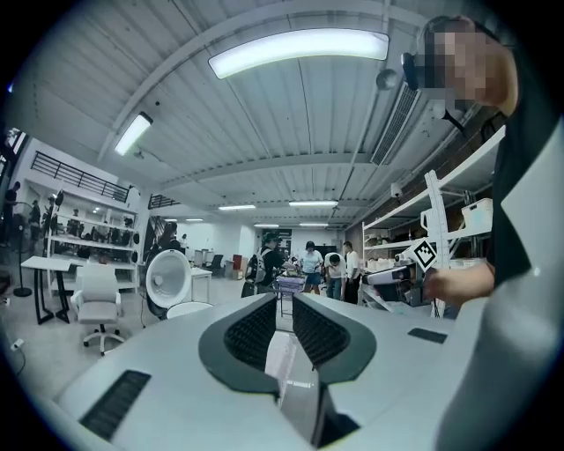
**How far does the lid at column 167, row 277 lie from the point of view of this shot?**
Its depth is about 48.3 centimetres.

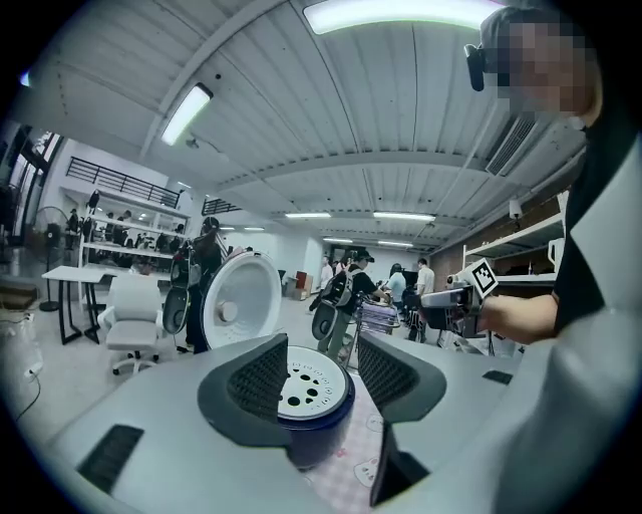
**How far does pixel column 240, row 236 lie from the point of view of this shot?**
Its depth is about 490.1 centimetres.

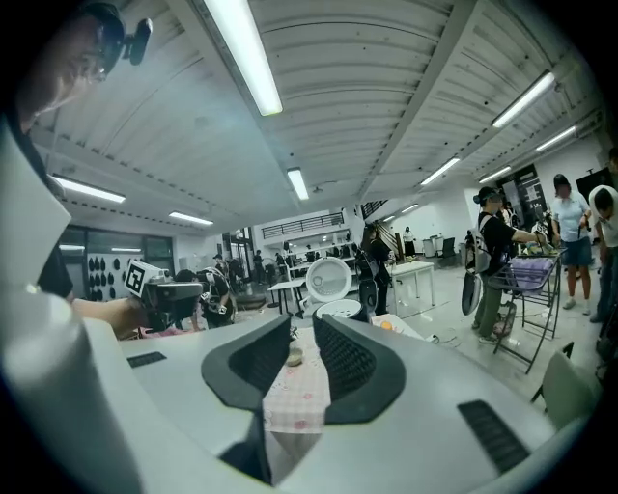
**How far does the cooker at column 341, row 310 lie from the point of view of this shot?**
Its depth is about 73.8 centimetres.

